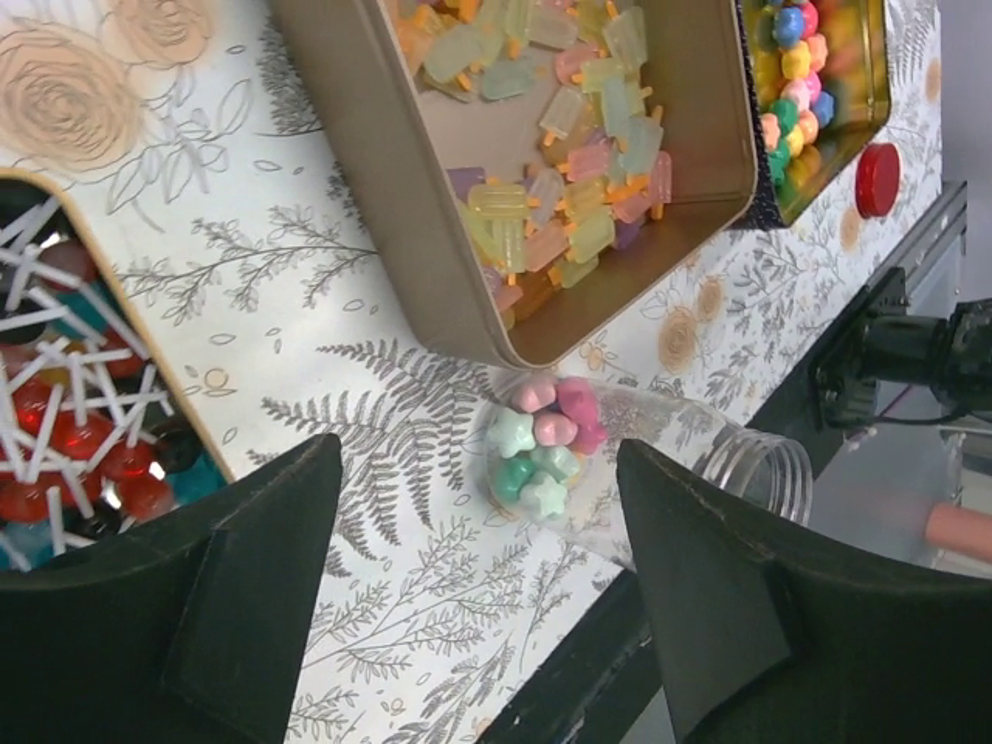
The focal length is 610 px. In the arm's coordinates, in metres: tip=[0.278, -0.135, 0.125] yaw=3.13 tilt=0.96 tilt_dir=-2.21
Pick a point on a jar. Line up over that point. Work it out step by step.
Jar: at (555, 433)
Going straight down, the gripper lands at: (300, 391)
Gap right in the image ~ 0.111 m
Gap up in the image ~ -0.029 m
Image right, in the arm's axes = (cos(yaw), sin(yaw)) = (cos(3.13), sin(3.13)) = (-1.000, 0.012)
Image up, in the arm's axes = (-sin(yaw), cos(yaw)) = (-0.012, -1.000)
Move = gap right * image right + gap up * image up = 0.111 * (-1.000, 0.012) + (-0.029) * (-0.012, -1.000) = (-0.111, 0.030) m
New position = tip + move = (0.278, -0.135) + (-0.111, 0.030) = (0.167, -0.105) m
Length of the move = sqrt((-0.111)**2 + 0.030**2) = 0.115 m
Lined up to begin with (within 0.02 m)? 0.115 >= 0.02, so no
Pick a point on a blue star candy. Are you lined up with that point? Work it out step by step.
Blue star candy: at (512, 430)
Going straight down, the gripper lands at: (300, 391)
Gap right in the image ~ 0.094 m
Gap up in the image ~ -0.027 m
Image right, in the arm's axes = (cos(yaw), sin(yaw)) = (cos(3.13), sin(3.13)) = (-1.000, 0.012)
Image up, in the arm's axes = (-sin(yaw), cos(yaw)) = (-0.012, -1.000)
Move = gap right * image right + gap up * image up = 0.094 * (-1.000, 0.012) + (-0.027) * (-0.012, -1.000) = (-0.094, 0.028) m
New position = tip + move = (0.278, -0.135) + (-0.094, 0.028) = (0.184, -0.107) m
Length of the move = sqrt((-0.094)**2 + 0.028**2) = 0.098 m
Lined up (within 0.02 m)? 0.098 >= 0.02, so no
